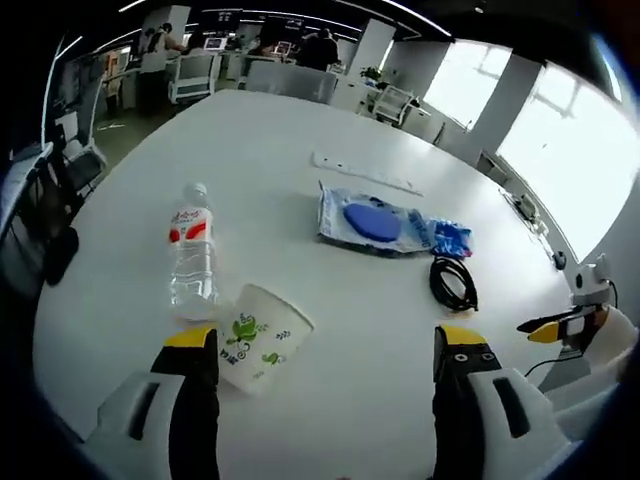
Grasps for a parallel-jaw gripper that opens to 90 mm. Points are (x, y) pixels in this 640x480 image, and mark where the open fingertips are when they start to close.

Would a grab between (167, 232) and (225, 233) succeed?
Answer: Yes

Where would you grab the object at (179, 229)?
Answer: [[164, 261], [225, 258]]

